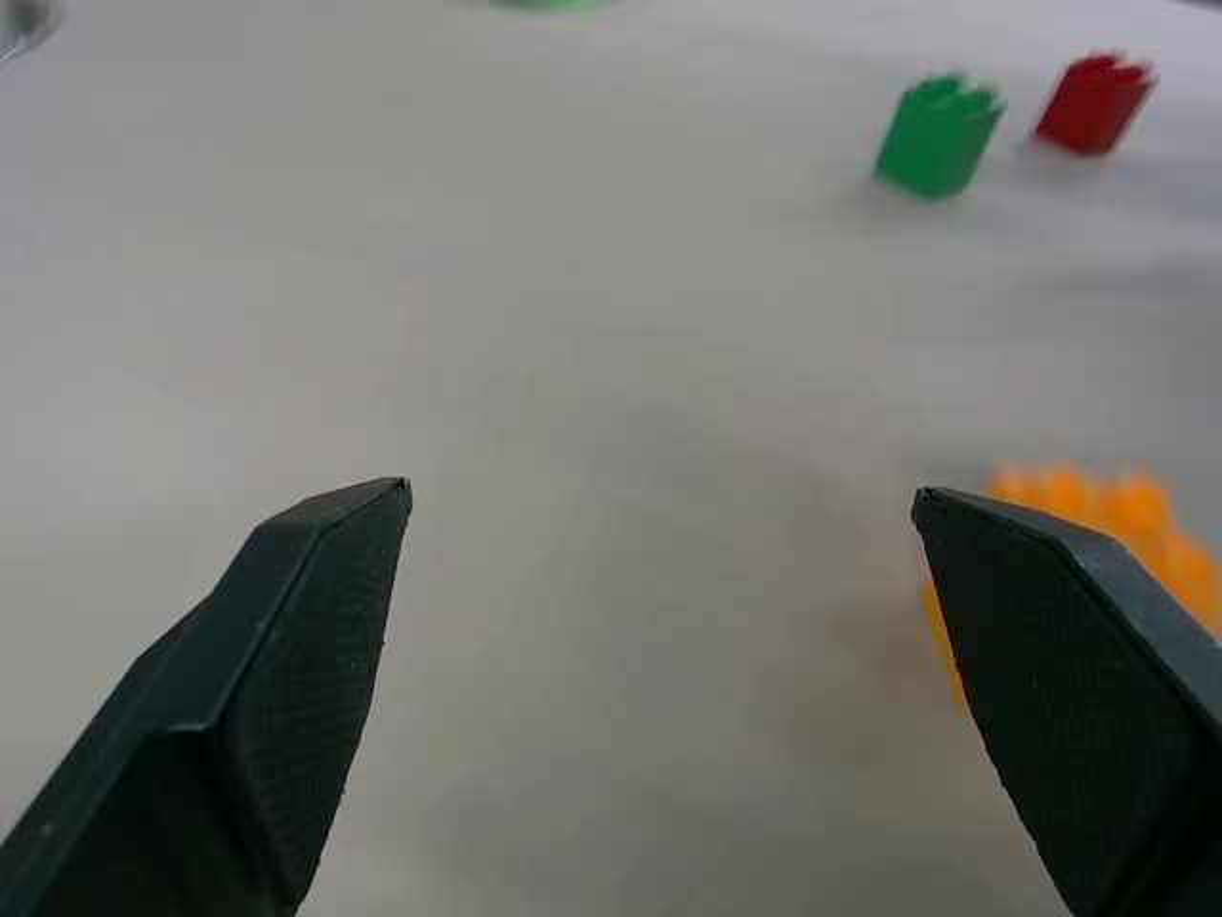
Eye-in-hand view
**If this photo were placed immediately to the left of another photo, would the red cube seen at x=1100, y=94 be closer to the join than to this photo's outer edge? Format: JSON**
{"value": "yes"}

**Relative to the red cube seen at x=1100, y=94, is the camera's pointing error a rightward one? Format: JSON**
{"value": "no"}

